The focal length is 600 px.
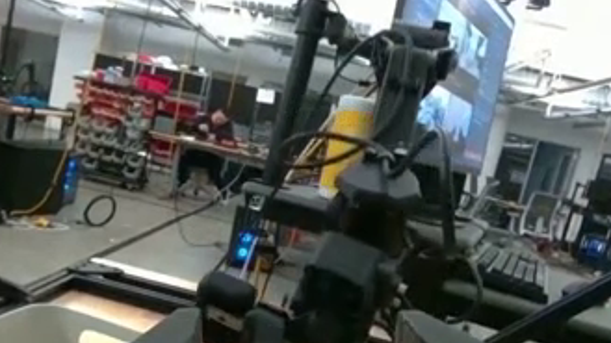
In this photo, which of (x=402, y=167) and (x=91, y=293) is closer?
(x=402, y=167)

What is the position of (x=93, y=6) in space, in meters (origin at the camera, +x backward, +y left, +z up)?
(-5.002, 1.779, 1.381)

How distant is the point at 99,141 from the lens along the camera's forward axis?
4.665 meters

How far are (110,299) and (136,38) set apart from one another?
4.595 metres

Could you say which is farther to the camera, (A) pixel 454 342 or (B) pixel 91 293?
(B) pixel 91 293

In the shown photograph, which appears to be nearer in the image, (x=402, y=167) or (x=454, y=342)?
(x=454, y=342)

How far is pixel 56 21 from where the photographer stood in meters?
5.024

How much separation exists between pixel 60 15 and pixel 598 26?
418.4 centimetres

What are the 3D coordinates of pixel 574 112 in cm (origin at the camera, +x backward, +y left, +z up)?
(-473.5, -198.6, 42.9)

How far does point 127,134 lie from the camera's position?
4.711m

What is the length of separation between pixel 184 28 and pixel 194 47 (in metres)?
0.165

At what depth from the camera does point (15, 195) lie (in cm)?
384.9

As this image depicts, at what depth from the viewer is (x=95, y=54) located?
16.490 feet

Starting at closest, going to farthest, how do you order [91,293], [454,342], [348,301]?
1. [454,342]
2. [348,301]
3. [91,293]

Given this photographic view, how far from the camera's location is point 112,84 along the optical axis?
4766mm

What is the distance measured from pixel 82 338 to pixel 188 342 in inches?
18.26

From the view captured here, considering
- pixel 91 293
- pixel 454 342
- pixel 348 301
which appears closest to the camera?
pixel 454 342

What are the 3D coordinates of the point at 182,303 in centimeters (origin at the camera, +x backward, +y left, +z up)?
(-78.2, 16.5, -17.7)

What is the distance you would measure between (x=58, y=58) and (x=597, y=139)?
4.358 meters

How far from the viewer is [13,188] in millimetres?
3826

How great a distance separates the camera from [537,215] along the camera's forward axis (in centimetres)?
464.2

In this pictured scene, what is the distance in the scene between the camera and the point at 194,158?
15.741 ft

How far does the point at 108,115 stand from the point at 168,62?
0.662 meters
